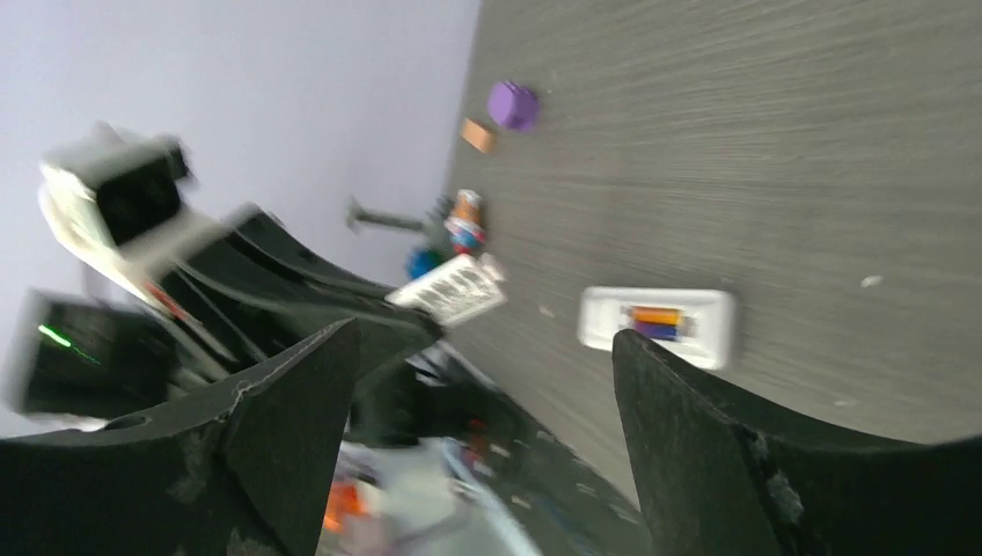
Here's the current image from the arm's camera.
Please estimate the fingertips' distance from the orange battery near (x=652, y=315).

Looks like 0.222 metres.

